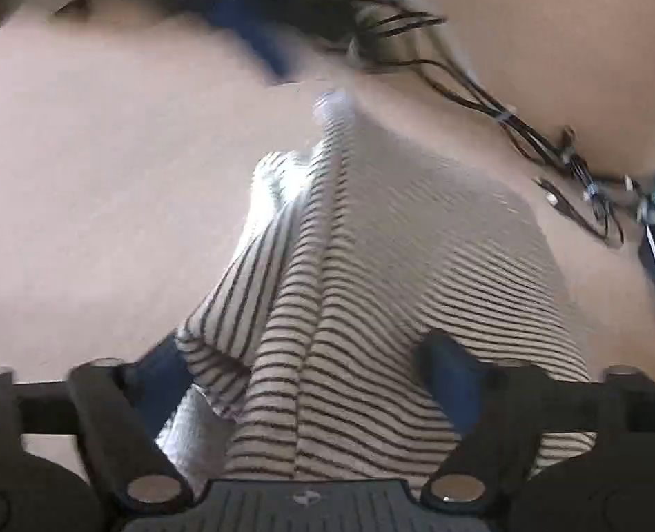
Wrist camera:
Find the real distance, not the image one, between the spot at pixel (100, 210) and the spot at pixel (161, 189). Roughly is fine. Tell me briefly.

I'd say 4 cm.

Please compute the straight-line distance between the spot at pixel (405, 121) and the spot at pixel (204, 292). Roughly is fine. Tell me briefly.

Straight line: 25 cm.

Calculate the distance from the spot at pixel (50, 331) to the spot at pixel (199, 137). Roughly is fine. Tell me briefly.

About 15 cm.

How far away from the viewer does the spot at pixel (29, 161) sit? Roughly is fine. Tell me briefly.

Maybe 21 cm.

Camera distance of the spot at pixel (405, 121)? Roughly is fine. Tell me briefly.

It's roughly 40 cm from the lens.

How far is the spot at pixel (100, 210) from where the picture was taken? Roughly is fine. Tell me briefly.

It's roughly 21 cm from the lens.

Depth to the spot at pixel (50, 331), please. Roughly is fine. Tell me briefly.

Roughly 16 cm.

